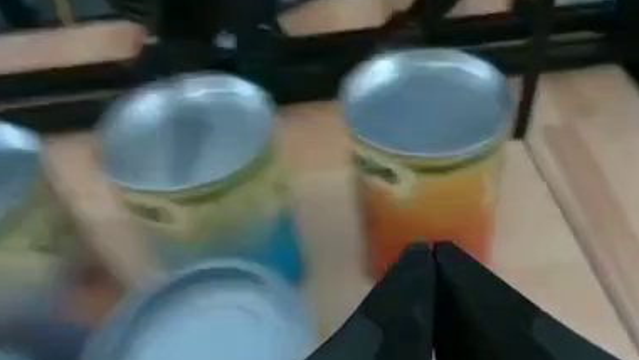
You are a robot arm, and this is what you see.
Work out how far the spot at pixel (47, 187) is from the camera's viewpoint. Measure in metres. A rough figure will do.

Around 0.22 m.

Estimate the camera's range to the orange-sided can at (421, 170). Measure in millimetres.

Depth: 198 mm.

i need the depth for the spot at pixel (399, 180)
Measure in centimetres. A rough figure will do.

20 cm, roughly.

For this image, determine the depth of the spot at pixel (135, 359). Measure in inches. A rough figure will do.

Estimated at 7 in.

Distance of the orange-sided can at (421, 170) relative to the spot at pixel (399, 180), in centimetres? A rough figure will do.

Straight line: 1 cm.

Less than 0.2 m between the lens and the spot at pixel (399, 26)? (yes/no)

No.

